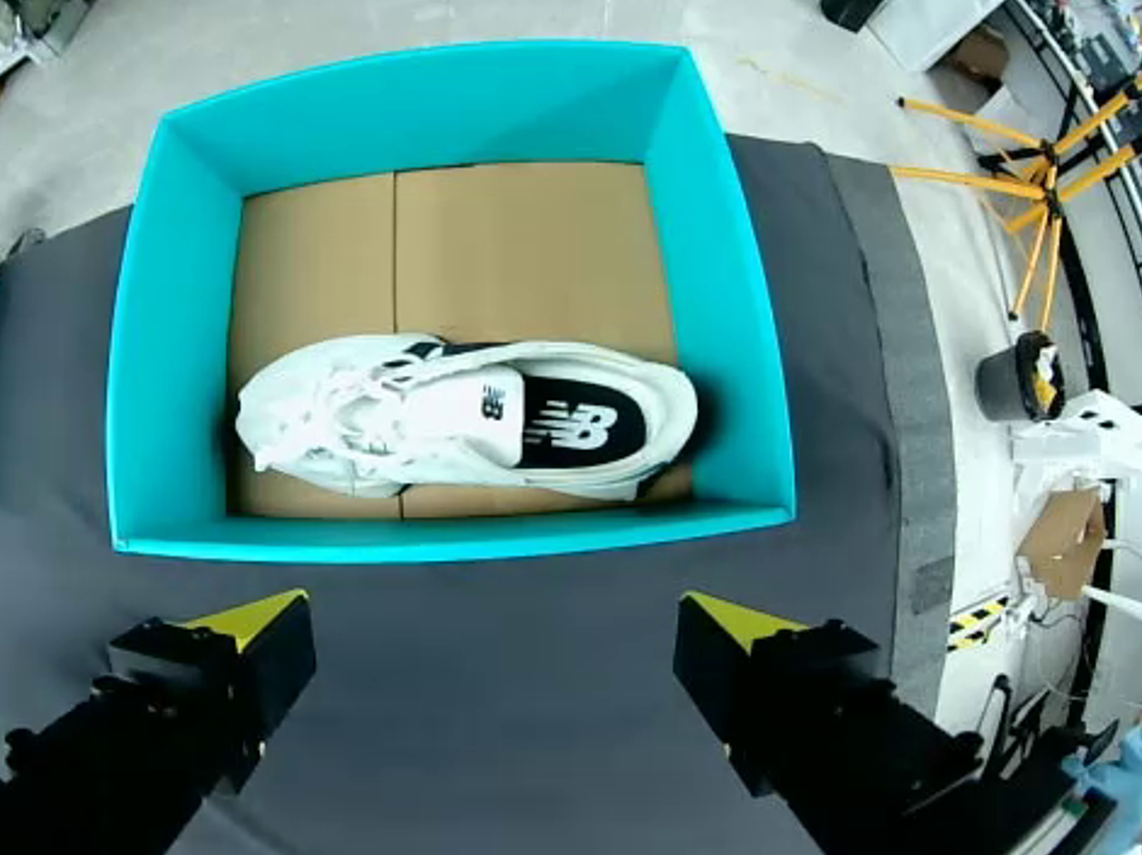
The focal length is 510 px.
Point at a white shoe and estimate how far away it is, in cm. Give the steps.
Location: (353, 414)
Edge pixels: (465, 483), (467, 347)
Apparent span = √((467 - 465)² + (483 - 347)²) = 136 px
Real span ≈ 7.3 cm
Depth = focal length × real span / apparent span = 510 × 7.3 / 136 = 27.4 cm
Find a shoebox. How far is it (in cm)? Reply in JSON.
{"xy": [543, 188], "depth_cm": 38.3}
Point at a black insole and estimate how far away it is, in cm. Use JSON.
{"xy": [581, 423], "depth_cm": 31.3}
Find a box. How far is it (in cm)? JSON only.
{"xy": [499, 103], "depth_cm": 31.1}
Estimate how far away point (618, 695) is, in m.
0.340
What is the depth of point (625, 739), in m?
0.335
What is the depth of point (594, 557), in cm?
35.4
